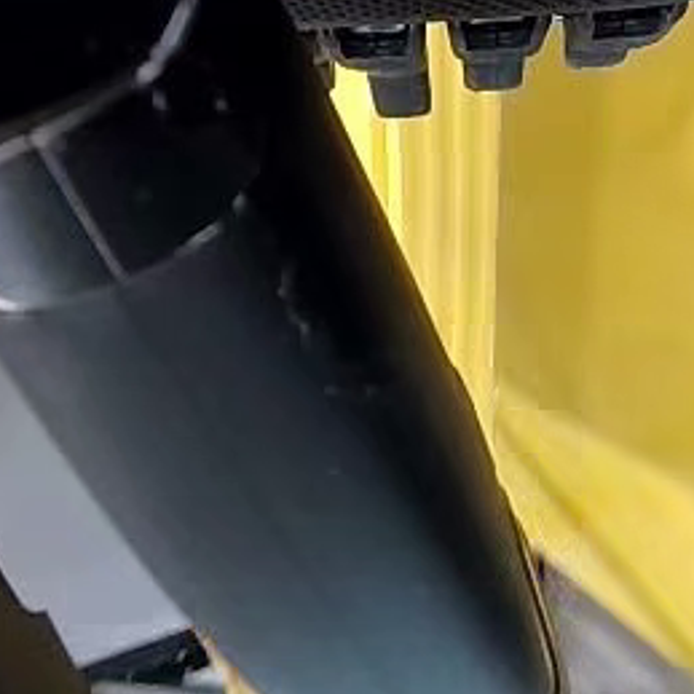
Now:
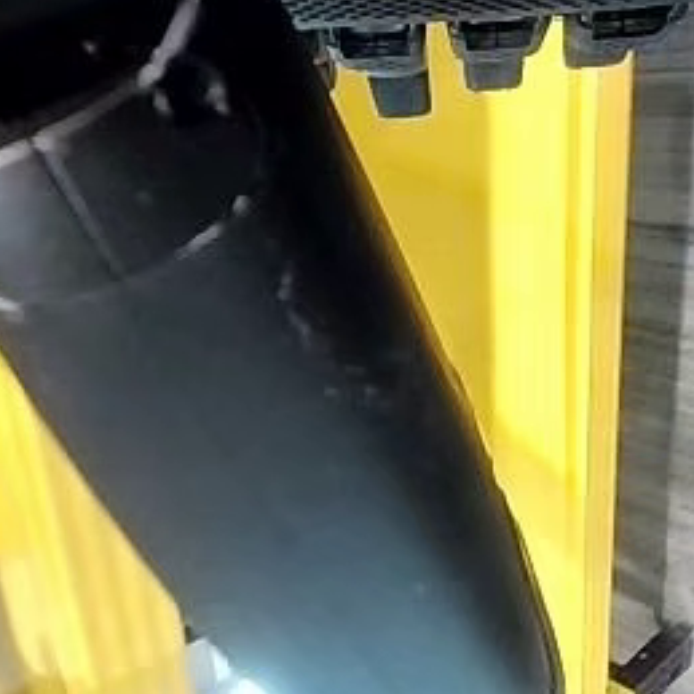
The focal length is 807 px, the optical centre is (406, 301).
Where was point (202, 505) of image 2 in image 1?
on the gripper
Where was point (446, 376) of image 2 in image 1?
on the gripper
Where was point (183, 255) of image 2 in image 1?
on the gripper
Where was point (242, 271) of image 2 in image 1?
on the gripper
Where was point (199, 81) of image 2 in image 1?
on the gripper
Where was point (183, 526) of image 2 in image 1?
on the gripper
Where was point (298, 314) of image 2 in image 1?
on the gripper
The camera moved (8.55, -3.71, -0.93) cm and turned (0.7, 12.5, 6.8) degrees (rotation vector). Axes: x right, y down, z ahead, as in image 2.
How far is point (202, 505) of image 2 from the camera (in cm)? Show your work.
Same point in image 1: it moves with the camera, so can't triangulate
Depth by eye ≈ 7.6 cm
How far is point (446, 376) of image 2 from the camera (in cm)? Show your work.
Same point in image 1: it moves with the camera, so can't triangulate
Depth by eye ≈ 8.8 cm
